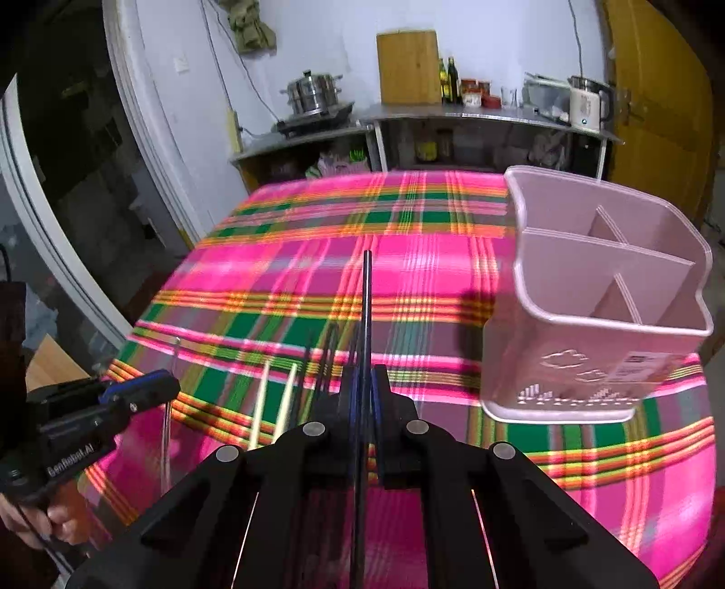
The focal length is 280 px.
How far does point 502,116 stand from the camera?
812 mm

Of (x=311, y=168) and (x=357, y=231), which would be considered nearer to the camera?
(x=357, y=231)

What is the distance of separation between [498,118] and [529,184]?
3.365 ft

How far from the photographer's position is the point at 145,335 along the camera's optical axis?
0.31 m

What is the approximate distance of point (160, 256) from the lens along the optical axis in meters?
2.06

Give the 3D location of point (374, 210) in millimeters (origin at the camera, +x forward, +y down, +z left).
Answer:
(398, -141, -19)

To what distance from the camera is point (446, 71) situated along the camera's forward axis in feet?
3.23

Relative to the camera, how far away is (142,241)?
94.47 inches

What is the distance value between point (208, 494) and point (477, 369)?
0.661ft

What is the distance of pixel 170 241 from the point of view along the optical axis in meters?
1.72

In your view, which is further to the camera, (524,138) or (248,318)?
(524,138)

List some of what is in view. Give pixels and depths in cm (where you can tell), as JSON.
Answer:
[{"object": "steamer pot", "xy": [312, 95], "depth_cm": 101.8}, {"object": "pink utensil holder", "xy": [566, 358], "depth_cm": 11.0}, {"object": "metal counter", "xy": [476, 115], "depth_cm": 84.0}, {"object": "silver chopstick", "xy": [167, 430]}]

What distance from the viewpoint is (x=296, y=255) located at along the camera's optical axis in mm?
356

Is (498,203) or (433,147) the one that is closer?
(498,203)

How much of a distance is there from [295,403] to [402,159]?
55.83 inches

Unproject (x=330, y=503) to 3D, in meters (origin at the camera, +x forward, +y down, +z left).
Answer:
(0.153, 0.135, 0.021)

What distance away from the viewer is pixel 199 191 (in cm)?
105.9

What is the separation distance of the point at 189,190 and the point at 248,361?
46.27 inches
